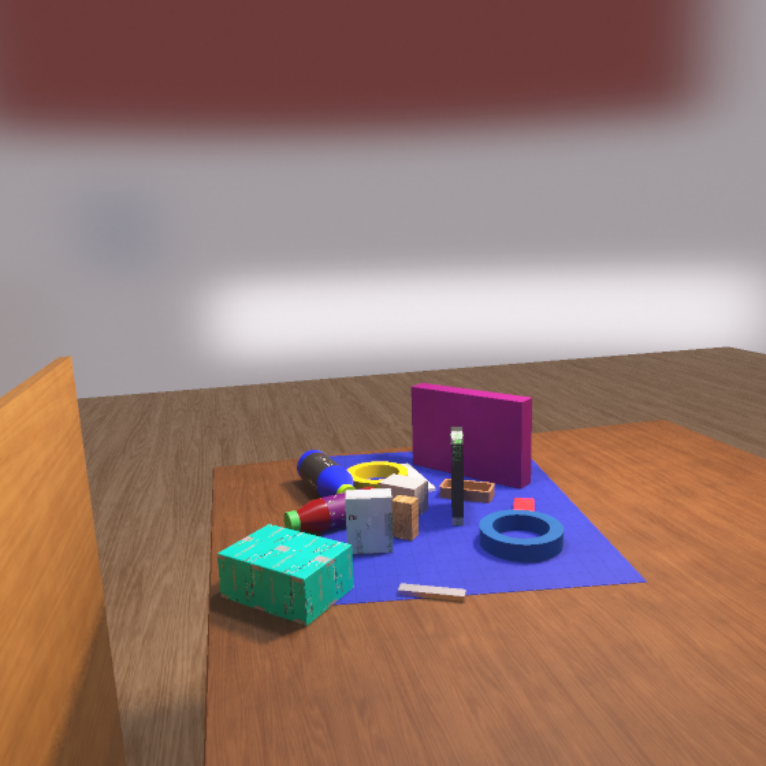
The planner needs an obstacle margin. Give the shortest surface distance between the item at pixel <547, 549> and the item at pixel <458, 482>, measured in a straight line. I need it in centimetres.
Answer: 3.5
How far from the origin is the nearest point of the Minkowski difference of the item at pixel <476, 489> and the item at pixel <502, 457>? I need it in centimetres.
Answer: 4.2
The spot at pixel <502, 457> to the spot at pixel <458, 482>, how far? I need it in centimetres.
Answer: 17.9
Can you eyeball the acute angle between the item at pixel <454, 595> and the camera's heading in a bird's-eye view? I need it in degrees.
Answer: 76
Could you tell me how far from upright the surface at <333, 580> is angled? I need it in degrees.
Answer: 0
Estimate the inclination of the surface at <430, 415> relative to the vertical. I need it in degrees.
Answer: 0
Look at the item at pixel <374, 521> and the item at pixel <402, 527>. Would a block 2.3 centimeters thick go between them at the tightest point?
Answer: No.
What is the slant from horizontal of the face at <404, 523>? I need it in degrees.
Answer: 90
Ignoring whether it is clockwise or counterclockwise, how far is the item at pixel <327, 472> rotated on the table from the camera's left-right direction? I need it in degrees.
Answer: 64
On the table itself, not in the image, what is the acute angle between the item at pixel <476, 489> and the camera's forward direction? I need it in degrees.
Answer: 68
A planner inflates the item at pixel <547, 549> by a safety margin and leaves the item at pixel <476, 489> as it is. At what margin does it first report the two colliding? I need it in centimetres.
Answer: 8.5
